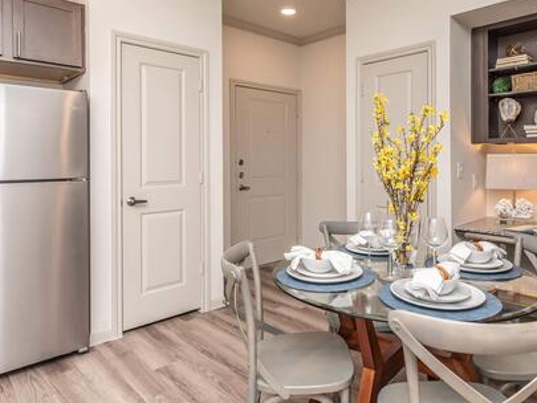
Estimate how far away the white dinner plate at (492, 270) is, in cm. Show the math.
Endpoints: (460, 273), (515, 266)
Physical size: about 24.0 cm
Apparent size = sqrt((515 - 460)^2 + (273 - 266)^2) = 55 px
Focal length: about 420 px
Distance = focal length * physical size / apparent size = 420 * 24.0 / 55 = 183.3 cm
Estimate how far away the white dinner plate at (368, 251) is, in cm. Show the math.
Endpoints: (344, 248), (389, 253)
Physical size: about 23.3 cm
Apparent size = sqrt((389 - 344)^2 + (253 - 248)^2) = 45 px
Distance = focal length * physical size / apparent size = 420 * 23.3 / 45 = 217.5 cm
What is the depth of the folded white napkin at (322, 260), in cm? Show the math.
Endpoints: (284, 256), (353, 265)
Physical size: about 30.0 cm
Apparent size = sqrt((353 - 284)^2 + (265 - 256)^2) = 70 px
Distance = focal length * physical size / apparent size = 420 * 30.0 / 70 = 180.0 cm
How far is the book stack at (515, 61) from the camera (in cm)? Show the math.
Endpoints: (495, 64), (531, 58)
Physical size: about 28.0 cm
Apparent size = sqrt((531 - 495)^2 + (64 - 58)^2) = 36 px
Distance = focal length * physical size / apparent size = 420 * 28.0 / 36 = 326.7 cm
